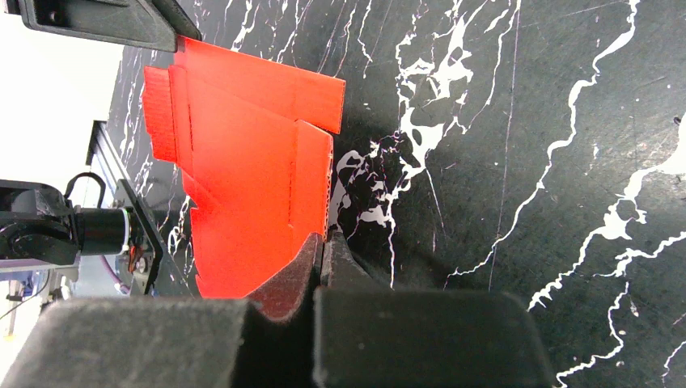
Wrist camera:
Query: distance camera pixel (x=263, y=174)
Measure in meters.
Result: About 0.188 m.
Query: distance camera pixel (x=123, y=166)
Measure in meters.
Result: About 0.542 m.
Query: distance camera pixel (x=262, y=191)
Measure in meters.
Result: About 0.192 m.
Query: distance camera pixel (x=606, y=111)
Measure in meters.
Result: About 0.129 m.
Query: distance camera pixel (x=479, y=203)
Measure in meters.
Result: About 0.160 m.
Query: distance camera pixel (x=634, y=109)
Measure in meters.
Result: About 0.124 m.
